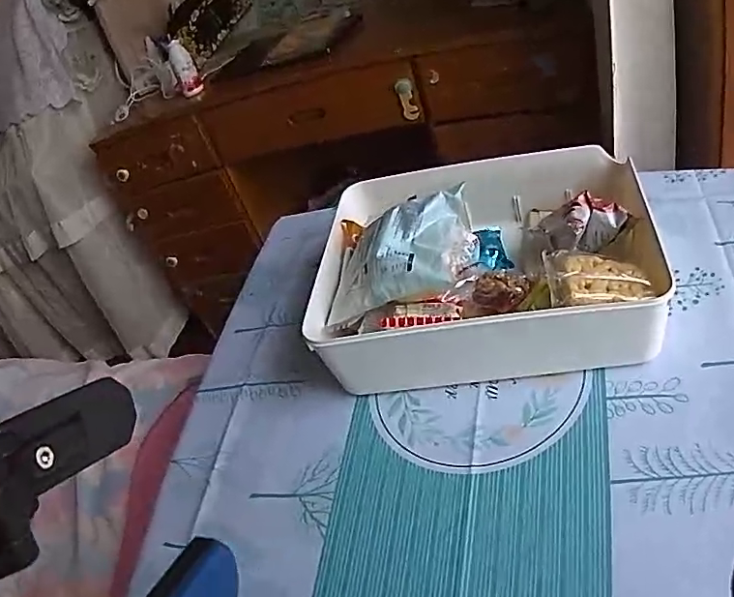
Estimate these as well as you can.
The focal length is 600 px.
Q1. Tell which is farther away: the spot at 325,75 or the spot at 155,251.
A1. spot at 155,251

Q2. Now determine: the spot at 82,331 or the spot at 333,262, which is farther from the camera?
A2. spot at 82,331

Q3. Is it the case that the spot at 293,500 is closer to the camera than the spot at 283,162?
A3. Yes.

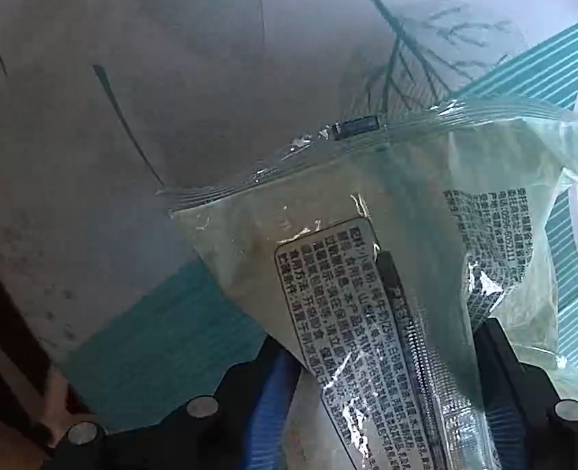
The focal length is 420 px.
Q4. Tell which is farther away: the spot at 459,192 or the spot at 320,33.
A4. spot at 320,33

Q5. Now determine: the spot at 398,289 or the spot at 442,75, which is farther from the camera?
A5. spot at 442,75

Q6. Is it the case that the spot at 345,66 is closer to the camera than the spot at 398,384?
A6. No.

